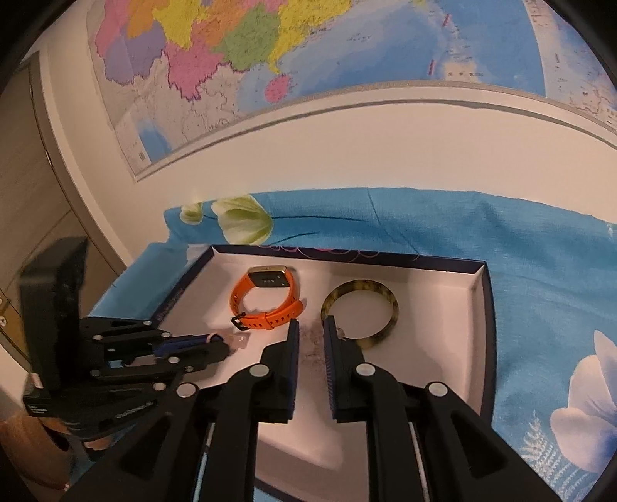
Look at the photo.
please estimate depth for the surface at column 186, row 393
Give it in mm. I'd estimate 62 mm.
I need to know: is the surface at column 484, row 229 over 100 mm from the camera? yes
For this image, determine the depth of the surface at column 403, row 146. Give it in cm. That's 19.8 cm.
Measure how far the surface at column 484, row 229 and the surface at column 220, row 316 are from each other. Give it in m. Just about 0.282 m.
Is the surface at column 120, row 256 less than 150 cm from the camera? yes
